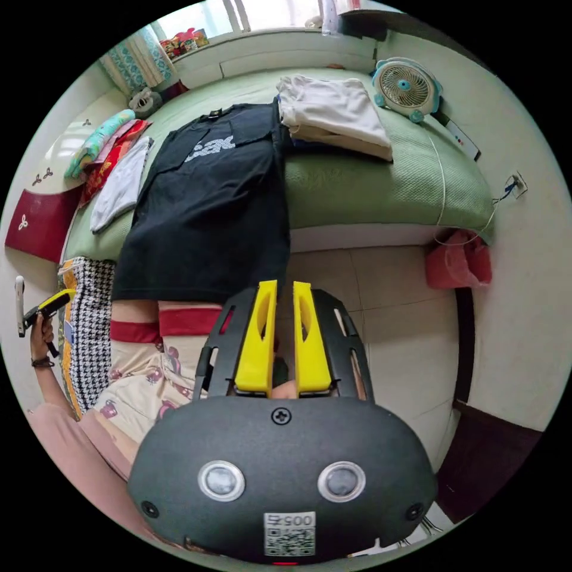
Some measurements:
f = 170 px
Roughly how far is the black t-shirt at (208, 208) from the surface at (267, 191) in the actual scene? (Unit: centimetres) Close to 13.8 centimetres.
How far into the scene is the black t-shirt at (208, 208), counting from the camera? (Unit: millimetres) It's about 324 millimetres away.
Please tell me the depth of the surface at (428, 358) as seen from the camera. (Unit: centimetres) The depth is 67.5 centimetres.
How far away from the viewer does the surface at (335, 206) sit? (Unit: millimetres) The camera is 380 millimetres from the surface at (335, 206).
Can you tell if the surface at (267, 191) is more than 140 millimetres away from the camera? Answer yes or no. yes
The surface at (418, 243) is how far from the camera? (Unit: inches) I'd estimate 28.4 inches.
